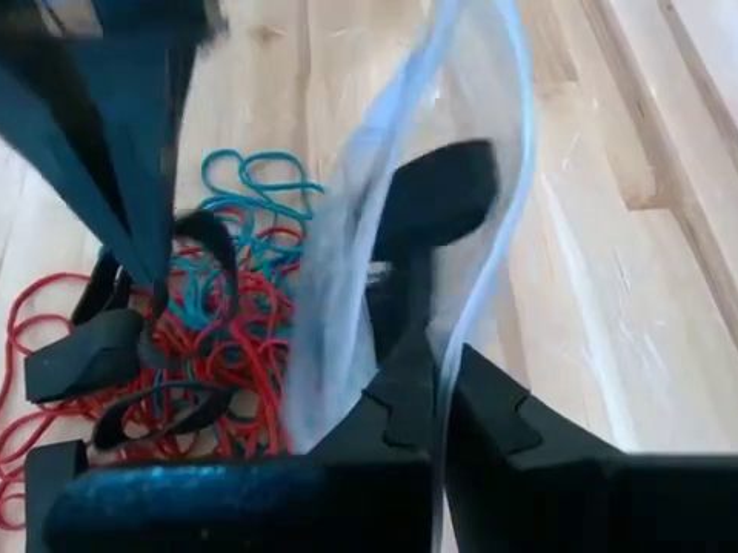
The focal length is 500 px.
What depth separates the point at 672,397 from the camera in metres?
0.234

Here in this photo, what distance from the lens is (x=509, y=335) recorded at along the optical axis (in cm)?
25.1

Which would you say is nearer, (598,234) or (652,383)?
(652,383)

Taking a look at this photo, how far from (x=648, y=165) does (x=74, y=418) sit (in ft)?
1.111

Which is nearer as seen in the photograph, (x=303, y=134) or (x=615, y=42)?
(x=303, y=134)

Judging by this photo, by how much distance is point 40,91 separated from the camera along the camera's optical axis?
0.116m

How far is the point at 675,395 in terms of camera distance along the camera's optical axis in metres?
0.235

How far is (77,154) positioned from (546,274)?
220 millimetres

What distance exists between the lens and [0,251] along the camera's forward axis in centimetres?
28.1

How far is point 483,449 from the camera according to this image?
0.066 m

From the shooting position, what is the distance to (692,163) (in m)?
0.291

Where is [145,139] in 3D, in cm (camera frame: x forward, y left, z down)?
(12.7, 5.6, -3.5)

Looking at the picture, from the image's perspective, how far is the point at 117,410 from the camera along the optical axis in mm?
216

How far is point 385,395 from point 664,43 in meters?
0.374

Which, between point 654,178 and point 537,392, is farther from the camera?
point 654,178

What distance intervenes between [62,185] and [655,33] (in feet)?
1.240

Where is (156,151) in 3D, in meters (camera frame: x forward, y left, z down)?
(0.129, 0.054, -0.032)
